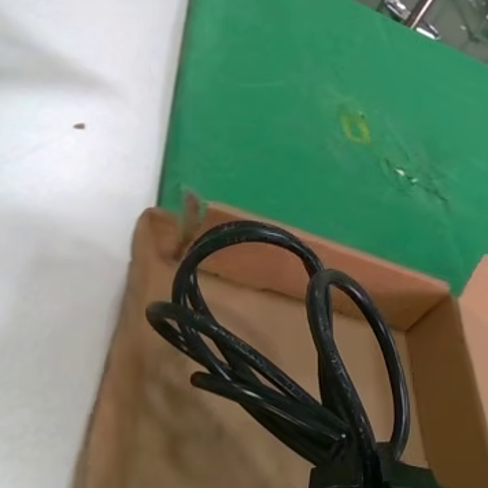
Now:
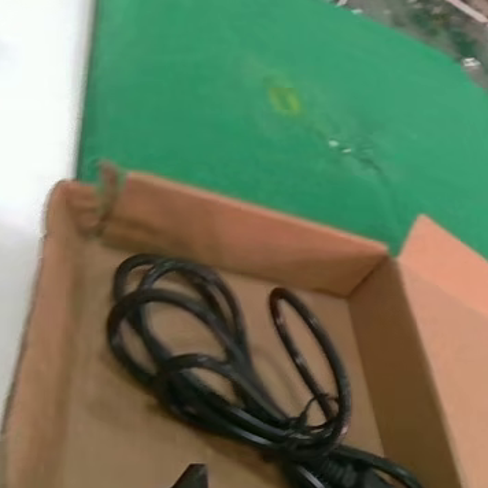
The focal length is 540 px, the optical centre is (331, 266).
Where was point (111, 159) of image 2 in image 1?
[192, 186]
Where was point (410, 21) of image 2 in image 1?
[486, 37]
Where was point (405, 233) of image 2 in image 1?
[467, 273]
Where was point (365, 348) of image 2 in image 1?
[419, 384]
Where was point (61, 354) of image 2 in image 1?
[136, 373]
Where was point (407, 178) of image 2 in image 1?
[473, 211]
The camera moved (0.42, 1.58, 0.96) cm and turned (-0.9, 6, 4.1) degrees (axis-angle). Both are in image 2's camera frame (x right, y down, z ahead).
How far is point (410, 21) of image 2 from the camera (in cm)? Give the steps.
In image 1: (486, 37)
Lens distortion: small
Without the rotation = (486, 37) rotated by (0.9, -6, -4.1) degrees = (411, 24)
Shift in y = 24 - 21 = 3 px, too small to triangulate
Estimated depth: about 377.9 cm
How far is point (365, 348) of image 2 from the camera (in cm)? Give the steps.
In image 1: (419, 384)
Lens distortion: small
Without the rotation = (419, 384) rotated by (0.9, -6, -4.1) degrees = (369, 369)
Shift in y = 369 - 348 = 21 px
Pixels from centre = 369 - 266 = 103 px
Depth = (focal length * move down - pixels from centre * move ahead) / shift = (540 * 1.58 - 103 * 0.96) / 21 = (853.2 - 98.88) / 21 = 754.32 / 21 = 35.9 cm
